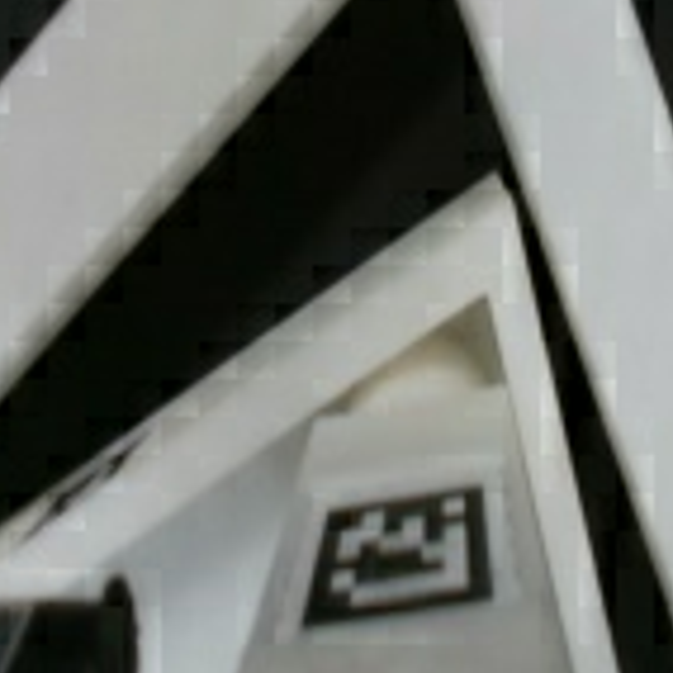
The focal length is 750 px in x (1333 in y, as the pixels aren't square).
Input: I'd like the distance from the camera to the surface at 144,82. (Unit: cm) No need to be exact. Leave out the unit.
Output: 12
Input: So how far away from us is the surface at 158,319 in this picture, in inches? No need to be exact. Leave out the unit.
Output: 6
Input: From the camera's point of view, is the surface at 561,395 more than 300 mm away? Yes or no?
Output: No.
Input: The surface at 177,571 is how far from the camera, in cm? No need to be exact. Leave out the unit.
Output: 16
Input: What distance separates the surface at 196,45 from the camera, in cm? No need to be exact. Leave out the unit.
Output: 12
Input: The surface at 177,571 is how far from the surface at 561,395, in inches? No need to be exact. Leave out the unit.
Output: 3
